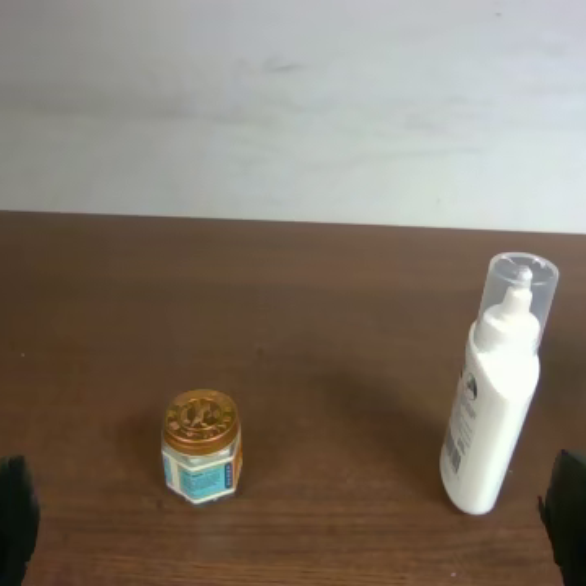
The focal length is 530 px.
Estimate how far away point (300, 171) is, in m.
0.610
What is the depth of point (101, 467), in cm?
31.0
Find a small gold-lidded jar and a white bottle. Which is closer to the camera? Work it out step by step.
Small gold-lidded jar: pixel (202, 454), depth ≈ 26.6 cm
White bottle: pixel (502, 367), depth ≈ 23.9 cm
Comparison: 23.9 < 26.6
Answer: white bottle
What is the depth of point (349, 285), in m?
0.505
